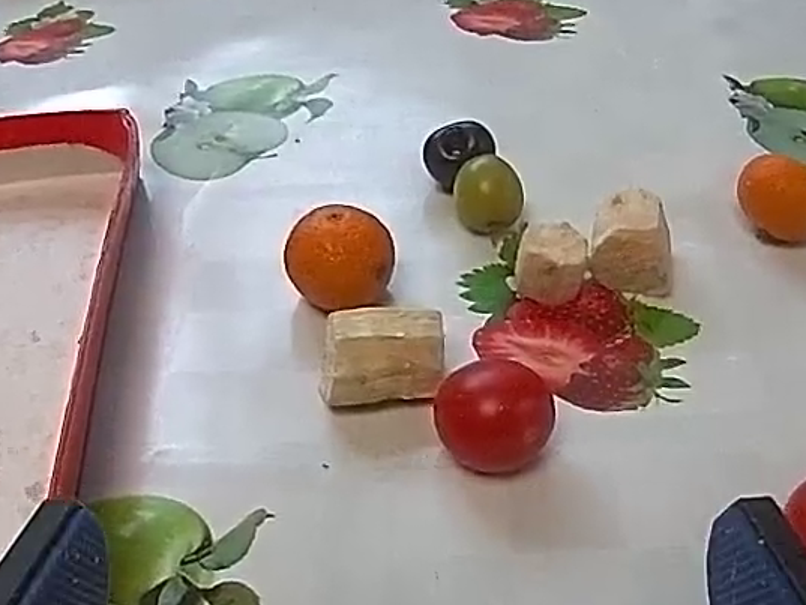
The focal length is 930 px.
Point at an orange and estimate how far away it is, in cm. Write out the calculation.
Position in the image: (339, 249)
Edges: (284, 258), (393, 258)
Size in pixels = 393 - 284 = 109 px
Real size ≈ 3.5 cm
Depth = focal length · real size / size in pixels = 930 · 3.5 / 109 = 29.9 cm
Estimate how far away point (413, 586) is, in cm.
22.4
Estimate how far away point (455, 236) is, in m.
0.339
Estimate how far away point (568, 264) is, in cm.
29.9
